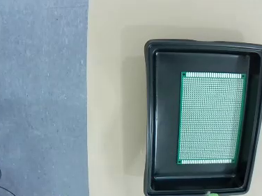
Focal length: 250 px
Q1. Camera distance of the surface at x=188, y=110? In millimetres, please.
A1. It's roughly 299 millimetres from the lens.

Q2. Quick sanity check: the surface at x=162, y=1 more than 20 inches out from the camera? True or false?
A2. false

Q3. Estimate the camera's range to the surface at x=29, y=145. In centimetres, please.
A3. Estimated at 130 centimetres.

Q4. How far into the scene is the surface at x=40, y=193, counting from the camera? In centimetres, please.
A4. The depth is 137 centimetres.

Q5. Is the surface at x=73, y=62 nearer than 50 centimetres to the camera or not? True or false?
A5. false

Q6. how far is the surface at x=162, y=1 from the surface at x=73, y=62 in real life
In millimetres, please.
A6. About 962 millimetres apart.

